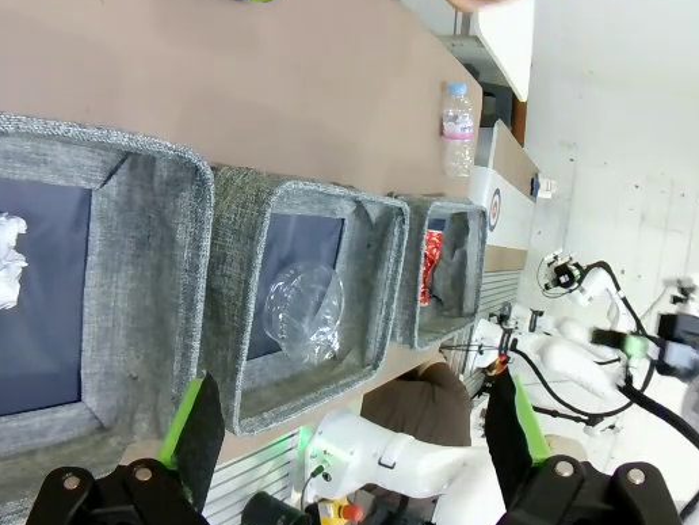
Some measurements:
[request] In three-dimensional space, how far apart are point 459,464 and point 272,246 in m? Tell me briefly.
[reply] A straight line from point 459,464 to point 272,246 would be 0.61 m long.
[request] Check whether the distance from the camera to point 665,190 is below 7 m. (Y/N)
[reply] Y
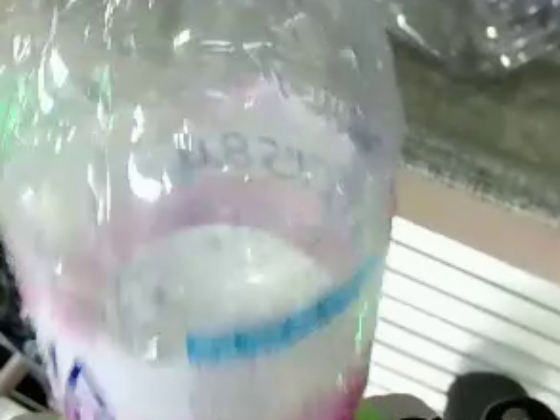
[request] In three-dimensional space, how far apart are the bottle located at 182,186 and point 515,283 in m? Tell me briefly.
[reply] A straight line from the bottle located at 182,186 to point 515,283 would be 0.52 m long.
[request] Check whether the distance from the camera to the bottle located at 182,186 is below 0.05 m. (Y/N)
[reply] N
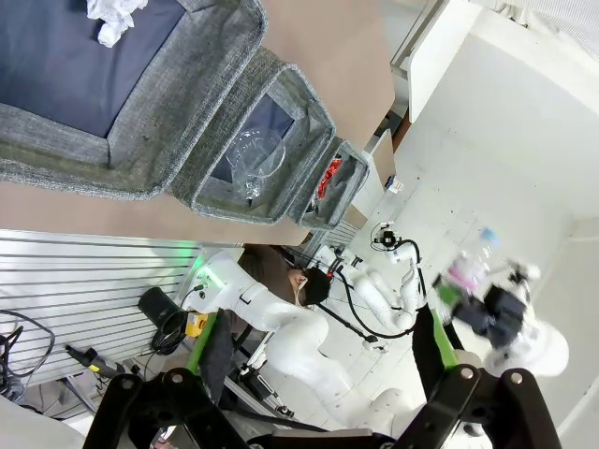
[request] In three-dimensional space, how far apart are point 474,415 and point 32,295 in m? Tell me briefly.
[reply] A straight line from point 474,415 to point 32,295 would be 0.66 m long.
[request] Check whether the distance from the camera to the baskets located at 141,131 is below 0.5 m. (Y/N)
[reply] Y
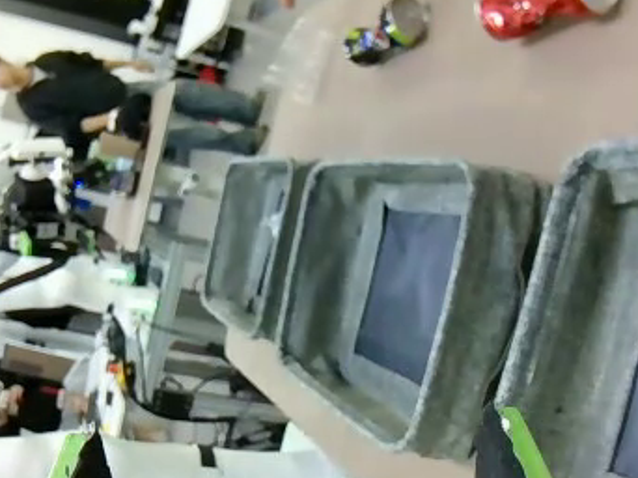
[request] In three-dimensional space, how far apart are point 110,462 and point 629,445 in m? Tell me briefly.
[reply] A straight line from point 110,462 to point 629,445 would be 0.67 m long.
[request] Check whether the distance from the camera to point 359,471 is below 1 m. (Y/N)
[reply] Y
